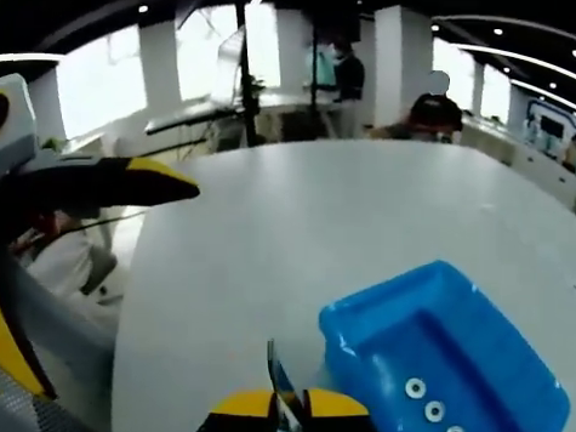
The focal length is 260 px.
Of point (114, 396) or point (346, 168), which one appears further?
point (346, 168)

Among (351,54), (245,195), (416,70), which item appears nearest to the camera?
(245,195)

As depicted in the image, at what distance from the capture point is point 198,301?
220 millimetres

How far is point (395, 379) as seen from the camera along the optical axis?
0.144m

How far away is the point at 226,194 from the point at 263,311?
10.05 inches

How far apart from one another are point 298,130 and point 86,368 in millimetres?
2580

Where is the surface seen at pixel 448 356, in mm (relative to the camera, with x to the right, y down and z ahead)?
(130, 105, 153)

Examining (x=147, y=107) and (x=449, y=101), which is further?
(x=147, y=107)

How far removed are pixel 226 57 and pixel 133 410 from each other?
0.873 m

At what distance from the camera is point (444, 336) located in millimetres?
168

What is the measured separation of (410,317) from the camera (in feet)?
0.614

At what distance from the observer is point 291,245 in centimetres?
29.2

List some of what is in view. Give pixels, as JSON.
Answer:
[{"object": "tweezers", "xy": [279, 380]}]

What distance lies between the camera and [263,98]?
273.0 centimetres

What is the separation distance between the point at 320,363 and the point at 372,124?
468.2 cm

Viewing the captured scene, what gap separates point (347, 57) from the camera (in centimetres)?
200.2

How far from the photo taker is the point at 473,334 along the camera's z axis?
145 mm

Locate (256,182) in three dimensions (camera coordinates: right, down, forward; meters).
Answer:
(-0.056, -0.061, 0.458)
